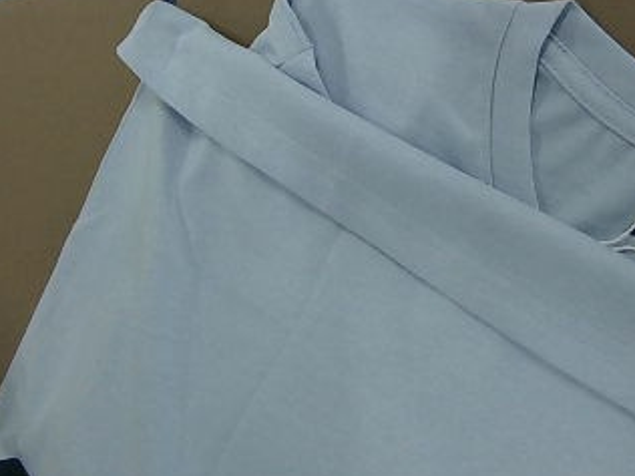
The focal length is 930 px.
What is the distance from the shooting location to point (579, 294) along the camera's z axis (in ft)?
1.10

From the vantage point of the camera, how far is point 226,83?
0.42 metres

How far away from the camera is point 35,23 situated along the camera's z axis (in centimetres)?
49.5

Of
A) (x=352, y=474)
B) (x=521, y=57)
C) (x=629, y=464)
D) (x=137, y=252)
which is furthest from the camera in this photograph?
(x=137, y=252)

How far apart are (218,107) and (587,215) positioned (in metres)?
0.18

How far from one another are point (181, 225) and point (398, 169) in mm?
112

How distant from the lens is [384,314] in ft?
1.24

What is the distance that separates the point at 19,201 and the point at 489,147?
259 mm

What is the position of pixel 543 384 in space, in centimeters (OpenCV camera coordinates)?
(8.2, 5.3, 34.3)

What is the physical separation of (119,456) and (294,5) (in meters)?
0.22

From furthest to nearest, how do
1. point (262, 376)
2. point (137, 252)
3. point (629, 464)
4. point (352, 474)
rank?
point (137, 252) → point (262, 376) → point (352, 474) → point (629, 464)

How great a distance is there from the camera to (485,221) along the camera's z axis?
35.7 centimetres

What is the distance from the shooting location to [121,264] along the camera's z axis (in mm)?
447

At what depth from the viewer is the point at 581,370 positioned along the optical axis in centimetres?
33.6

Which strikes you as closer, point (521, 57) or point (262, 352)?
point (521, 57)

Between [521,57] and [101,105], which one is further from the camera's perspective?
[101,105]

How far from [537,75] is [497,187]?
4.6 cm

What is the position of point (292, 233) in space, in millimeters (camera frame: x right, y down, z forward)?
(-11, -2, 402)

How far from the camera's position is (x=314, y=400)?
39.1 cm

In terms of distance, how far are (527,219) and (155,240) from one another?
17.9 centimetres

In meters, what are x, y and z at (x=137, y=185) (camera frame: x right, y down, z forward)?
(-0.086, -0.025, 0.446)

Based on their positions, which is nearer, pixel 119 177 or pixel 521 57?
pixel 521 57

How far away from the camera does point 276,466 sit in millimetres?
397
